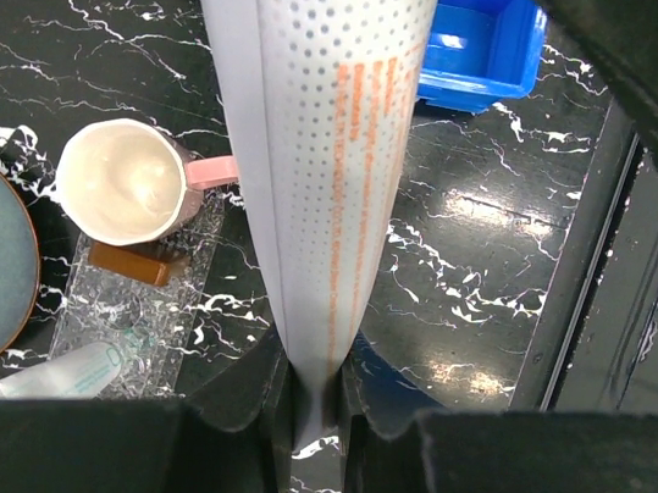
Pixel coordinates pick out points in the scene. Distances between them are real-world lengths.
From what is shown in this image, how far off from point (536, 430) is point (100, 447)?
0.098ft

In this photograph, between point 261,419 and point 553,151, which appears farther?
point 553,151

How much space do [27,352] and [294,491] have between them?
28.5cm

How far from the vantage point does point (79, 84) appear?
41.5 centimetres

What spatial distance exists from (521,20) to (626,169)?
0.602ft

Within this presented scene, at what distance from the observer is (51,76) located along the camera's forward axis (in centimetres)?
41.3

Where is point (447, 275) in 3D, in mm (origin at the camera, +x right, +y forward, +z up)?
(110, 444, -27)

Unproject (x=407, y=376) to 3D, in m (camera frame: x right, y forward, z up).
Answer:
(0.073, 0.439, -0.121)

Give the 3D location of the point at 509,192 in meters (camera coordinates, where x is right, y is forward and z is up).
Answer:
(0.166, 0.442, 0.050)

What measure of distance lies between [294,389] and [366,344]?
0.02m

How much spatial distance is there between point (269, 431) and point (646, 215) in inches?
19.16

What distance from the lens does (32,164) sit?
41.8 cm

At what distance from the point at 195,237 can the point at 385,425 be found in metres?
0.39

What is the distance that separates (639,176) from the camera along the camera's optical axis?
0.45 metres

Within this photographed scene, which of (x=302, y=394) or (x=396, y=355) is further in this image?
(x=396, y=355)

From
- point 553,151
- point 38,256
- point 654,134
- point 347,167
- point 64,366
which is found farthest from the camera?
point 553,151

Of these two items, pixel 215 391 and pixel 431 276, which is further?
pixel 431 276

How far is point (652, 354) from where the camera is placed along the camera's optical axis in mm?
457

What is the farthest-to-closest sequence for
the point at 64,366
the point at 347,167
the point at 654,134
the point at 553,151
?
the point at 553,151
the point at 64,366
the point at 654,134
the point at 347,167

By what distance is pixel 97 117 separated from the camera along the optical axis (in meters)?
0.42

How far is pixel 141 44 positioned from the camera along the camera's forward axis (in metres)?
0.41

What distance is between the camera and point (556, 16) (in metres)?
0.07

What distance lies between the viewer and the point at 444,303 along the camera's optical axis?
446mm
